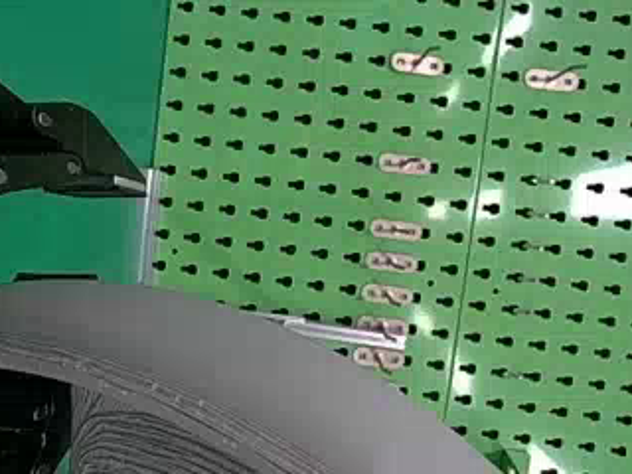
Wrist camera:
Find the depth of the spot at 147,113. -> Approximately 62cm
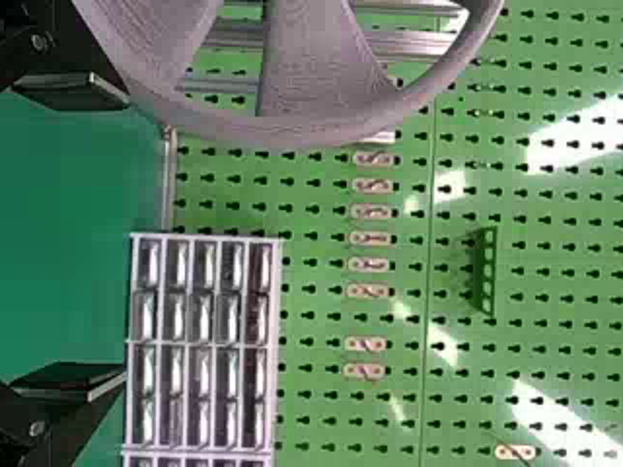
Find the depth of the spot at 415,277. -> Approximately 79cm
